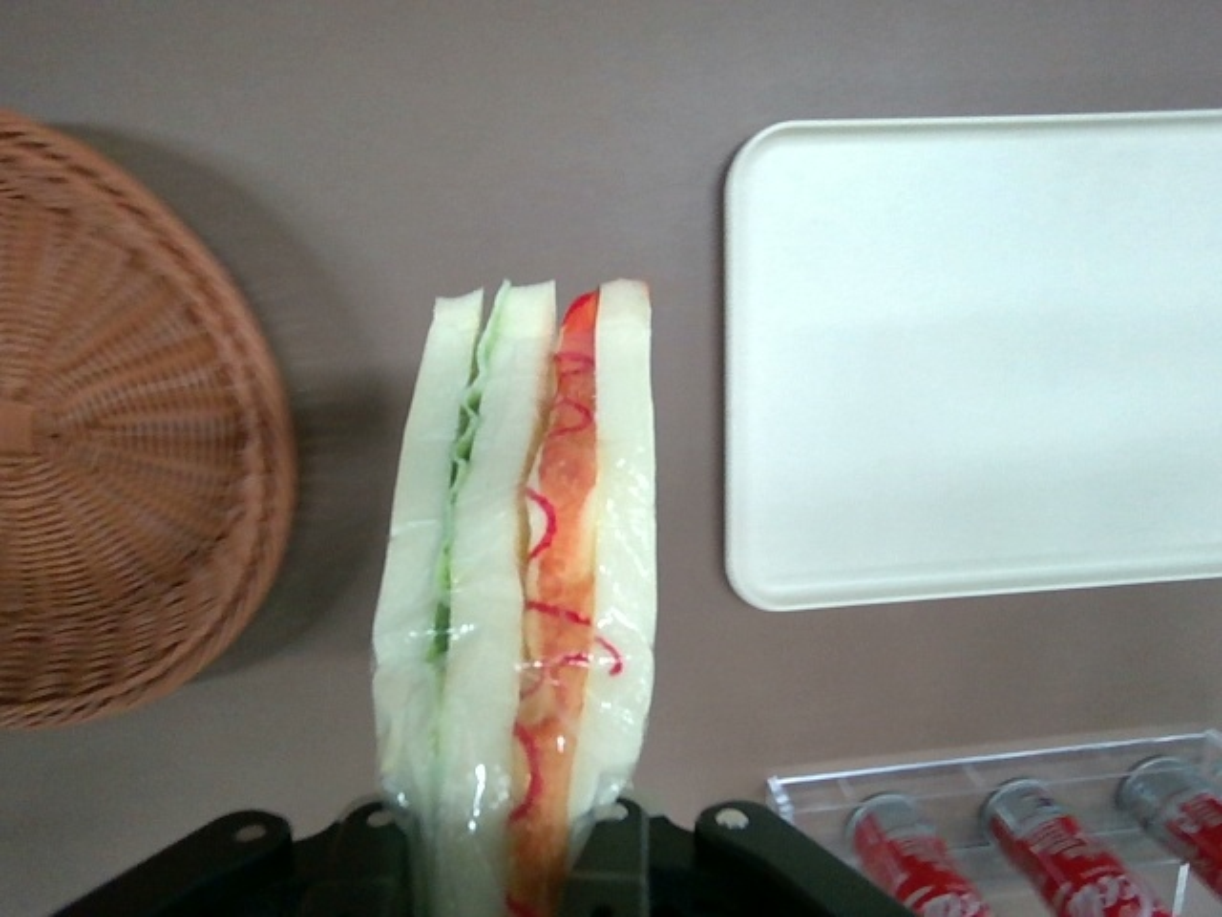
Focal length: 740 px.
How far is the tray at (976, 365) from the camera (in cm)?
42.2
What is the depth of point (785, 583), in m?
0.443
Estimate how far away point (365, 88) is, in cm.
36.0
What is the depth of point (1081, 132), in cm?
38.9
